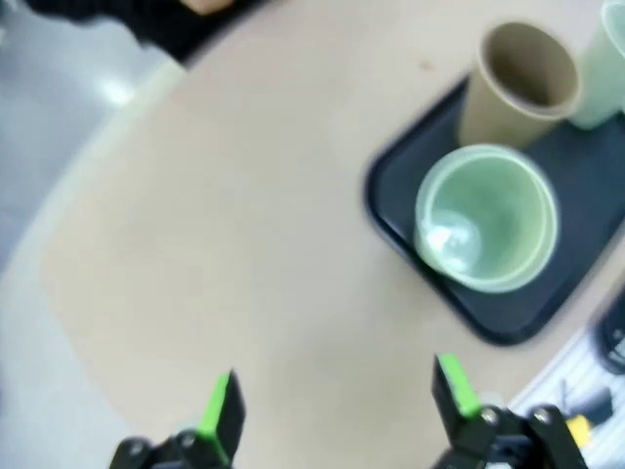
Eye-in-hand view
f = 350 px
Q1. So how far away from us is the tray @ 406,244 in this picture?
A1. about 35.8 centimeters

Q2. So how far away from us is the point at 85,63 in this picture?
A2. about 148.0 centimeters

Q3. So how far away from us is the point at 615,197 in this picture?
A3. about 30.6 centimeters

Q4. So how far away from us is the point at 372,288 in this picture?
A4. about 36.4 centimeters

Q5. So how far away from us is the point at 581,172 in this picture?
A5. about 31.8 centimeters

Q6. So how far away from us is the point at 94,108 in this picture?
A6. about 144.4 centimeters

